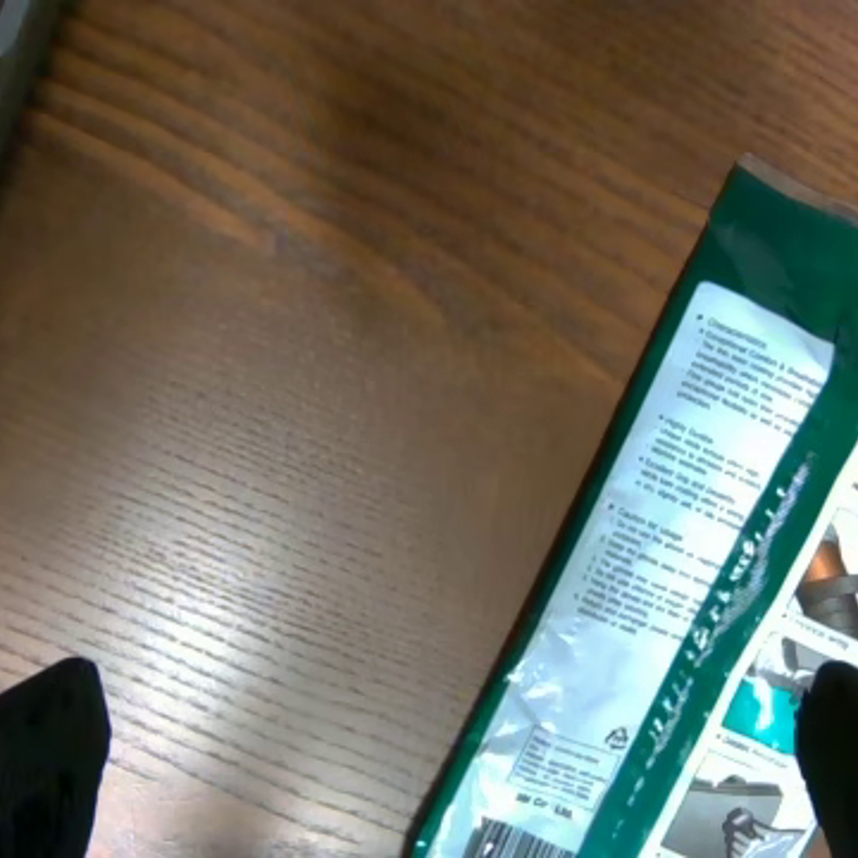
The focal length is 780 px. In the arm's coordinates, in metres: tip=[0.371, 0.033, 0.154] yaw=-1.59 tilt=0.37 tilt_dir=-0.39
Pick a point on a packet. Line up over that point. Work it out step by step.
Packet: pixel (830, 406)
Where the gripper would land: (375, 478)
Offset right in the image ≈ 0.149 m
Offset up in the image ≈ 0.026 m
Image right, in the arm's axes = (cos(yaw), sin(yaw)) = (cos(-1.59), sin(-1.59)) = (-0.019, -1.000)
Image up, in the arm's axes = (-sin(yaw), cos(yaw)) = (1.000, -0.019)
Move = offset right · image right + offset up · image up = 0.149 · (-0.019, -1.000) + 0.026 · (1.000, -0.019) = (0.023, -0.149) m
Target = tip + move = (0.371, 0.033) + (0.023, -0.149) = (0.394, -0.116) m
Length of the move = √(0.023² + (-0.149)²) = 0.151 m
Lined up before moving (within 0.02 m)? 0.151 ≥ 0.02, so no
